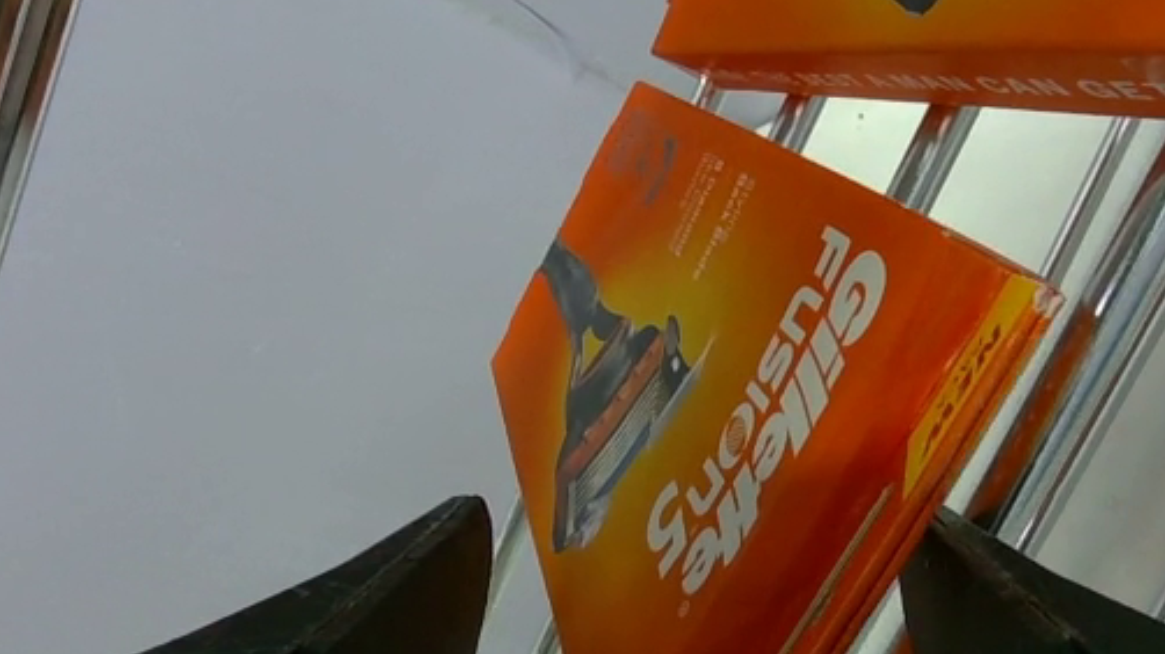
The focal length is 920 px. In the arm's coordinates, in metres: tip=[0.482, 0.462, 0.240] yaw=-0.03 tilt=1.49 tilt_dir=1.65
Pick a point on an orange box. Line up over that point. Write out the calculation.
Orange box: pixel (755, 360)
Spot straight below the gripper: (701, 512)
Gap right in the image ≈ 0.014 m
Gap up in the image ≈ 0.022 m
Image right, in the arm's axes = (cos(yaw), sin(yaw)) = (cos(-0.03), sin(-0.03)) = (1.000, -0.030)
Image up, in the arm's axes = (-sin(yaw), cos(yaw)) = (0.030, 1.000)
Move = gap right × image right + gap up × image up = 0.014 × (1.000, -0.030) + 0.022 × (0.030, 1.000) = (0.015, 0.022) m
New position = tip + move = (0.482, 0.462) + (0.015, 0.022) = (0.497, 0.484) m
Length of the move = √(0.015² + 0.022²) = 0.027 m
Lined up to begin with (within 0.02 m)? 0.027 ≥ 0.02, so no
